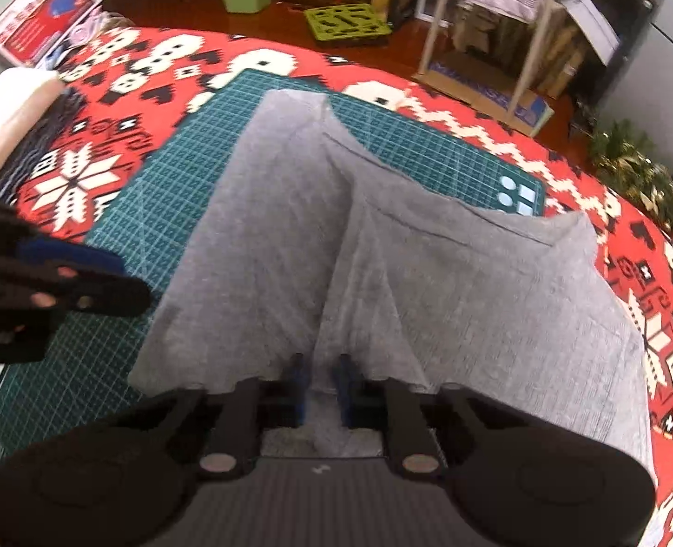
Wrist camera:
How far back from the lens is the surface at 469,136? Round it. 0.28 m
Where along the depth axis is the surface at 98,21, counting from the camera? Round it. 0.89 m
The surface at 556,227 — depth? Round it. 0.22 m
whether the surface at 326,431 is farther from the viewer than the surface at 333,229 no
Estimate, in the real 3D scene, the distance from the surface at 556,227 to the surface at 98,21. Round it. 1.69 m
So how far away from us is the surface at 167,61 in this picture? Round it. 0.31 m
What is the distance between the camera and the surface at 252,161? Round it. 0.22 m
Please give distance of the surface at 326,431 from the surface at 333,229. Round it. 0.11 m
